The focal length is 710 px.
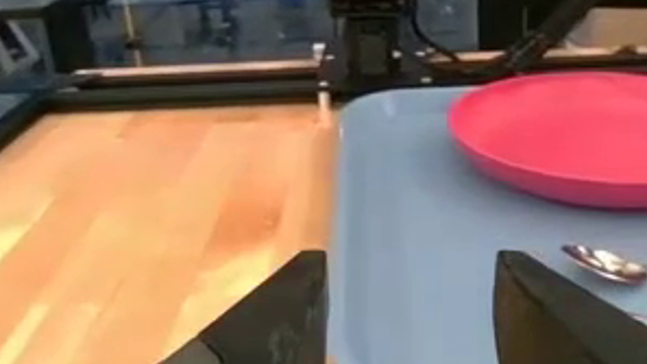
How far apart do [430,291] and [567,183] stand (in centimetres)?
12.7

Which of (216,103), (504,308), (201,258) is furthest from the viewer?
(216,103)

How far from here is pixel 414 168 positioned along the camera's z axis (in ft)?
1.893

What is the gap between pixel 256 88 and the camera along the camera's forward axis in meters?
0.785

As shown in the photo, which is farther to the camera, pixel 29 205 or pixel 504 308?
pixel 29 205

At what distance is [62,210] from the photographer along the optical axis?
1.828 feet

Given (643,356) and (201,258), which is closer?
(643,356)

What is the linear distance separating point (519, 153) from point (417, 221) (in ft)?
0.449

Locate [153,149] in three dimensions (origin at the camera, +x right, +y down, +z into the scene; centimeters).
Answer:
(-15.9, -3.1, 66.9)

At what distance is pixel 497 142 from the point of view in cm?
59.0

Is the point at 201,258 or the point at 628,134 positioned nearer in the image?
the point at 201,258

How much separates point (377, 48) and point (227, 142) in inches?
7.54

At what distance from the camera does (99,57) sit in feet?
8.926

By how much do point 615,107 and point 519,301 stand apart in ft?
1.938

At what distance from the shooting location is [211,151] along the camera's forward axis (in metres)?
0.652

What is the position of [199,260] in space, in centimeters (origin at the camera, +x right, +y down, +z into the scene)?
(-8.2, 5.1, 47.0)

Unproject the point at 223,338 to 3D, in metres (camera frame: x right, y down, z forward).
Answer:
(-0.011, 0.017, 0.077)

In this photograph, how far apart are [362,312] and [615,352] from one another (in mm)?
329

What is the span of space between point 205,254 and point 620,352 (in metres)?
0.420

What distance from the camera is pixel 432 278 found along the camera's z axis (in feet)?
1.404

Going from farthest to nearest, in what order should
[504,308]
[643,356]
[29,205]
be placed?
[29,205], [504,308], [643,356]

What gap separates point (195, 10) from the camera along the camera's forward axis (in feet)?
11.751

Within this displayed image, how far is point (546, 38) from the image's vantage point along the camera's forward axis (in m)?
0.738
